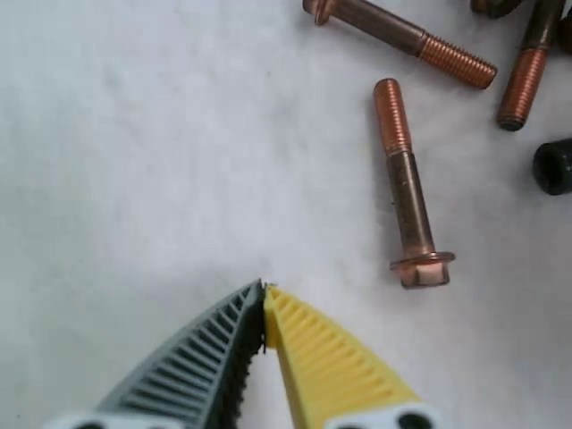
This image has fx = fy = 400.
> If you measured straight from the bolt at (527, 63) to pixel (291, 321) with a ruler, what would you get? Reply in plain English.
Going straight from the bolt at (527, 63) to pixel (291, 321) covers 12.8 cm.
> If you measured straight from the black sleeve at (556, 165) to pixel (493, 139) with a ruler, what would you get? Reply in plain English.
Going straight from the black sleeve at (556, 165) to pixel (493, 139) covers 2.3 cm.
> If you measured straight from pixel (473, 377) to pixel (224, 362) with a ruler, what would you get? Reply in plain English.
Going straight from pixel (473, 377) to pixel (224, 362) covers 9.3 cm.
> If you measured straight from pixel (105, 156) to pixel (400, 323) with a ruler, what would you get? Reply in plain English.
Going straight from pixel (105, 156) to pixel (400, 323) covers 13.6 cm.
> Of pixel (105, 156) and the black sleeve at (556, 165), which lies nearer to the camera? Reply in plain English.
In this photo, of pixel (105, 156) and the black sleeve at (556, 165), the one closer to the camera is the black sleeve at (556, 165).
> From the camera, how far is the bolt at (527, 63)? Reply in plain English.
Seen from the camera, the bolt at (527, 63) lies at a depth of 15.0 cm.
